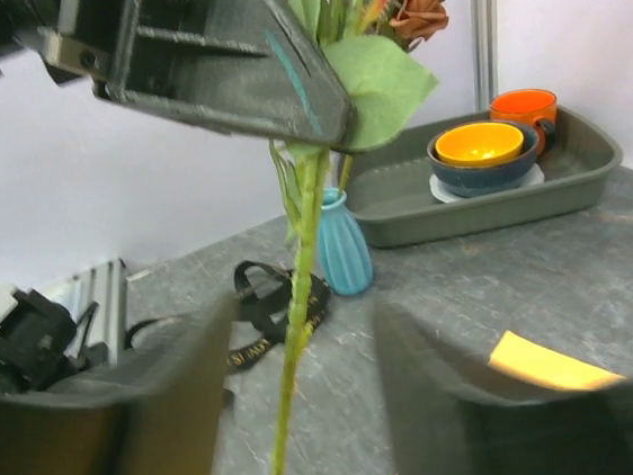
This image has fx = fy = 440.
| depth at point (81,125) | 0.628 m |
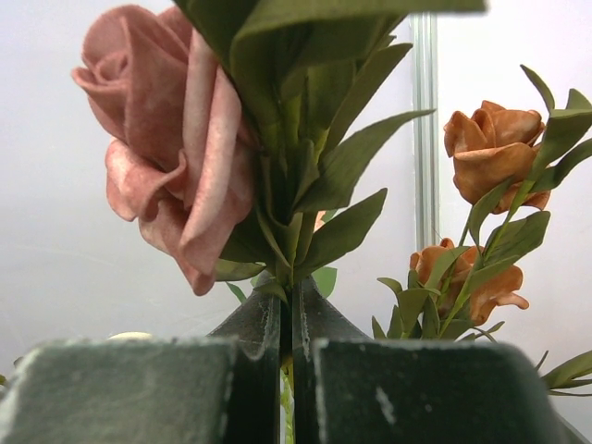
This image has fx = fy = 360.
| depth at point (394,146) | 0.635 m |
